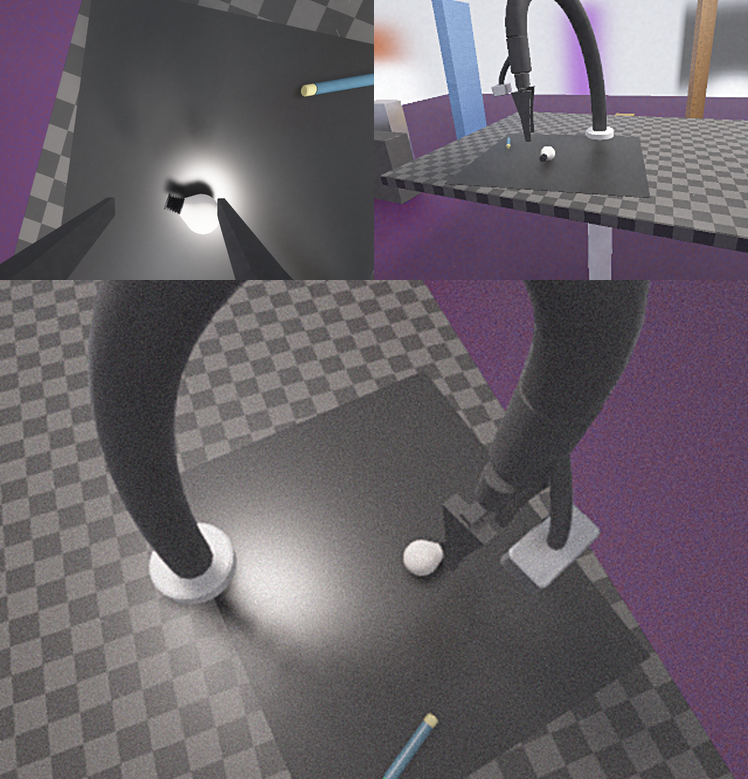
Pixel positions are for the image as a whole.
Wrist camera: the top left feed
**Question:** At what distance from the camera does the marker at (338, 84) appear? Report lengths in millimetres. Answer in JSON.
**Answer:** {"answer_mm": 160}

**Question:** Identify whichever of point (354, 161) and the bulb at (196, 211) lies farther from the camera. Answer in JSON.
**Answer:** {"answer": "point (354, 161)"}

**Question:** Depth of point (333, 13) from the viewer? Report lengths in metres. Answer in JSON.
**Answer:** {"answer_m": 0.164}

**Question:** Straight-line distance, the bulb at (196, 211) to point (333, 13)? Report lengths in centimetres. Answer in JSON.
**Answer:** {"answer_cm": 23.9}

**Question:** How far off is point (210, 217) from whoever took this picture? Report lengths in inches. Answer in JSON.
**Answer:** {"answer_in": 6.1}

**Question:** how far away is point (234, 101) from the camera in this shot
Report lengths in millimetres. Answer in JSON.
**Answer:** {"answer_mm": 176}

